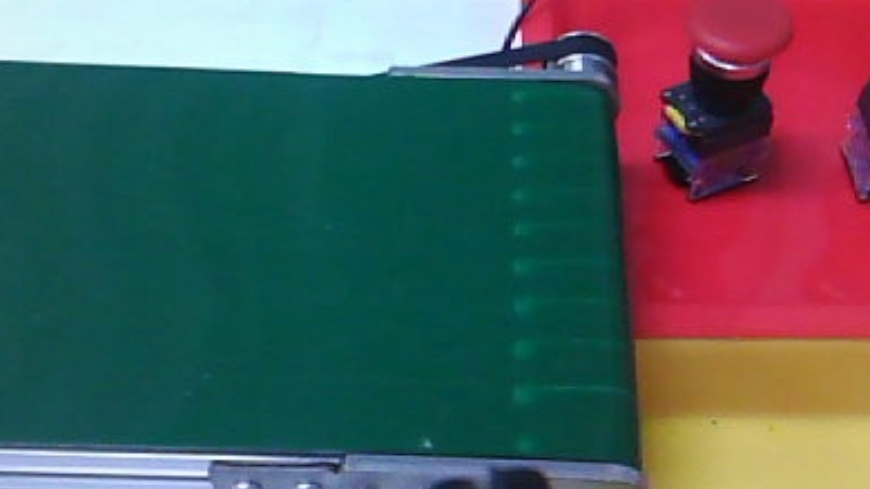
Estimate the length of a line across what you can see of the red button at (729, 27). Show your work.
Actual span ≈ 3.4 cm
Edges: (690, 27), (790, 27)
Span in pixels = 790 - 690 = 100 px
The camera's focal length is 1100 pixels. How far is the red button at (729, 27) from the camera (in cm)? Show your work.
Distance from the camera = focal length · actual span / span in pixels = 1100 · 3.4 / 100 = 37.4 cm
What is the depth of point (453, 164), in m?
0.348
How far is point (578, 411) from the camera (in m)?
0.288
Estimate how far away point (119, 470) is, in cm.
28.3
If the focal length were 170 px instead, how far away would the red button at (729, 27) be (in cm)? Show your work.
Distance from the camera = focal length · actual span / span in pixels = 170 · 3.4 / 100 = 5.8 cm
